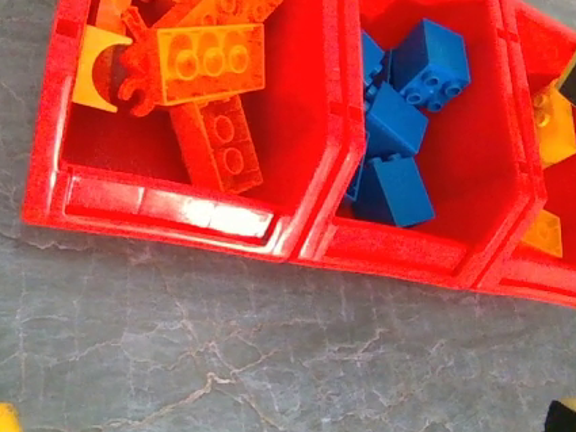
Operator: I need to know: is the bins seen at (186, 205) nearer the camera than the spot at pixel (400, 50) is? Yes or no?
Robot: Yes.
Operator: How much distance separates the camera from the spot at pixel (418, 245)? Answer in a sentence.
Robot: In camera coordinates, the spot at pixel (418, 245) has a depth of 28.5 cm.
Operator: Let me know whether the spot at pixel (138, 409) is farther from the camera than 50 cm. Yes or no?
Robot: No.
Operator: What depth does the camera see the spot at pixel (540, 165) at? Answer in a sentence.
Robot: The spot at pixel (540, 165) is at a depth of 29.6 cm.
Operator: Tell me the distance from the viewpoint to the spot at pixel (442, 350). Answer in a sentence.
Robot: From where the picture was taken, the spot at pixel (442, 350) is about 32.8 cm away.
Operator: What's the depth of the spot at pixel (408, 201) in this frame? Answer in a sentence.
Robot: Relative to the camera, the spot at pixel (408, 201) sits at a depth of 30.3 cm.
